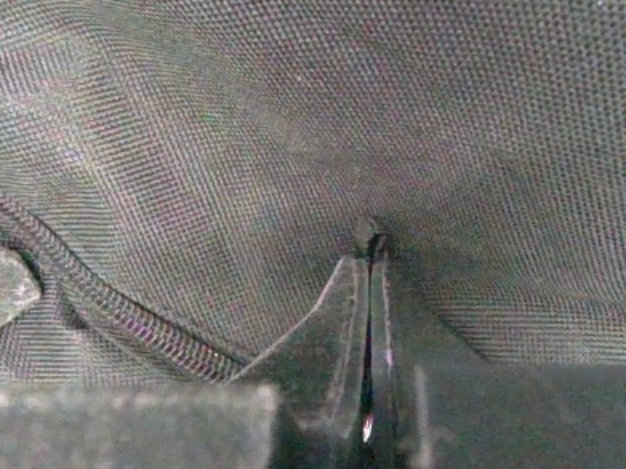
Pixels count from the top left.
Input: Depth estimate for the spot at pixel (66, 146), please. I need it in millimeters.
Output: Approx. 143 mm
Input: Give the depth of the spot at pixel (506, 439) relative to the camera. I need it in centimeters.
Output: Approx. 3.2 cm
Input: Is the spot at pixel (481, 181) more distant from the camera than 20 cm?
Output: No
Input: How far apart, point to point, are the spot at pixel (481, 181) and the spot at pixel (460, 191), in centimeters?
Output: Approx. 0.5 cm
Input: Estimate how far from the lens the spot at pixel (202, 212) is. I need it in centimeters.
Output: Approx. 14.4 cm
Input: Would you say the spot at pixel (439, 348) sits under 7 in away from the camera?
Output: Yes
